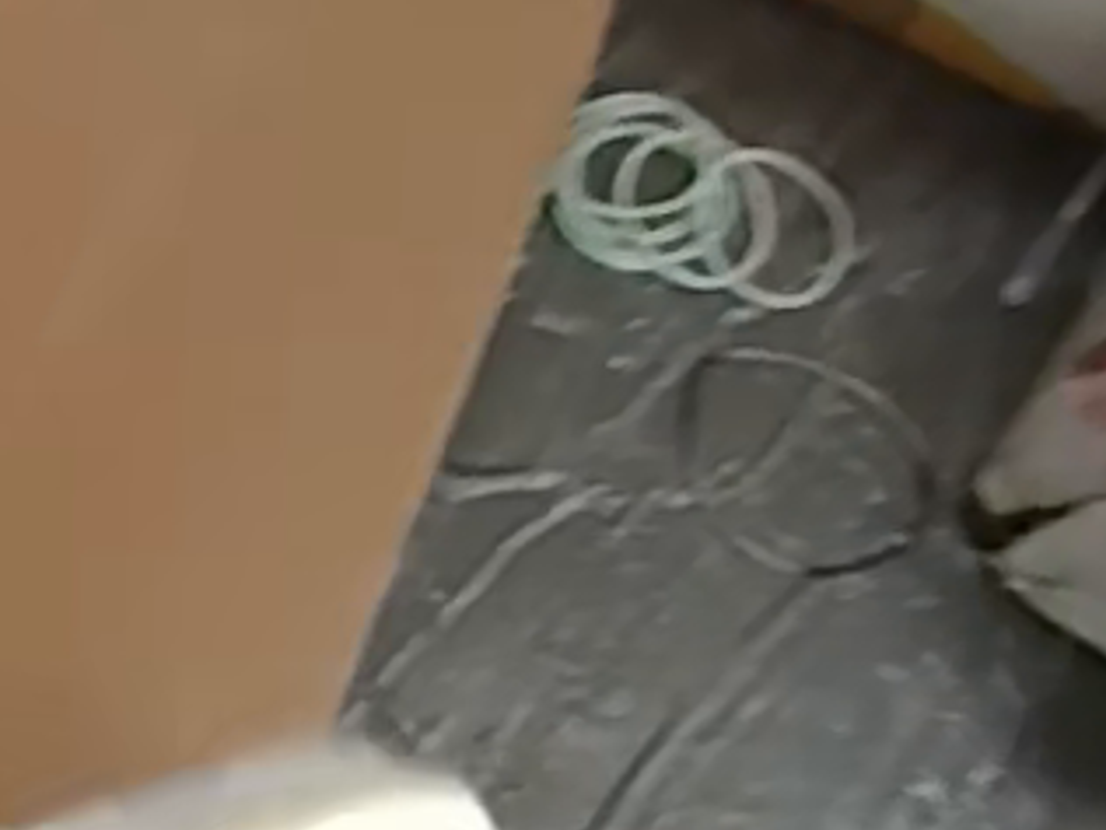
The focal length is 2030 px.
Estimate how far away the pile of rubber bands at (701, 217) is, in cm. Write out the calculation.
Endpoints: (557, 159), (857, 260)
Real span ≈ 8.0 cm
Apparent span = √((857 − 557)² + (260 − 159)²) = 317 px
Distance from the camera = focal length × real span ÷ apparent span = 2030 × 8.0 ÷ 317 = 51.2 cm
